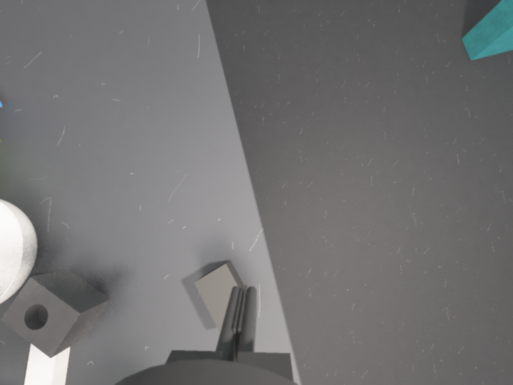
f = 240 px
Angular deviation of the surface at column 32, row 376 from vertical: 90 degrees
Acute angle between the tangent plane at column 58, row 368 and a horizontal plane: 90 degrees
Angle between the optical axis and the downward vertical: 9 degrees
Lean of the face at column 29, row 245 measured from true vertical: 8 degrees
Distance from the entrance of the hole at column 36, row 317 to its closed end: 16 mm
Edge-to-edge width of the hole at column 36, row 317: 27 mm
